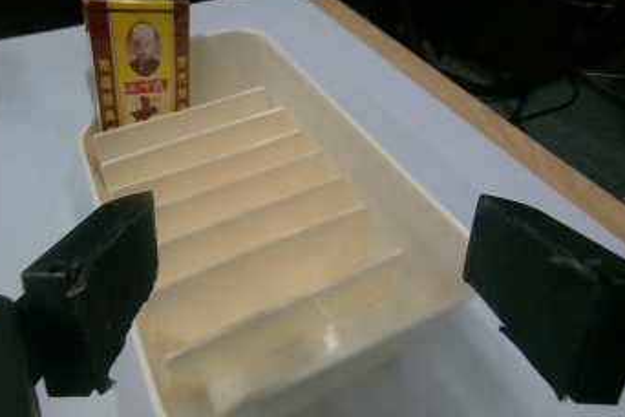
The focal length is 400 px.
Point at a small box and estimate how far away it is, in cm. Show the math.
Location: (136, 24)
Edge pixels: (94, 61), (187, 61)
Size in the image = 187 - 94 = 93 px
Physical size: about 5.5 cm
Distance from the camera = focal length * physical size / size in the image = 400 * 5.5 / 93 = 23.7 cm
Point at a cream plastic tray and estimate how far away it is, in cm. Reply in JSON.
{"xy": [313, 247], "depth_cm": 21.1}
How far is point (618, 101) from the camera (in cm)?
146.6
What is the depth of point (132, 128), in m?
0.251
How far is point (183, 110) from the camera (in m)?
0.262
